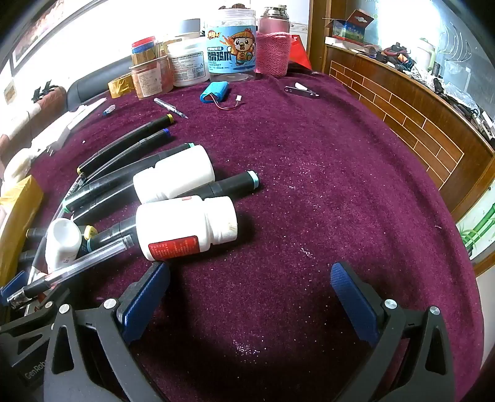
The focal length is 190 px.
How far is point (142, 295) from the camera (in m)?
0.070
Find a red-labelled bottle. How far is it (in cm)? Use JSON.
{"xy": [186, 229], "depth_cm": 9.5}
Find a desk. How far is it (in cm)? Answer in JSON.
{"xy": [325, 186], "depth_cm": 15.5}
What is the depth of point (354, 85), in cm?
73.6
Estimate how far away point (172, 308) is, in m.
0.097
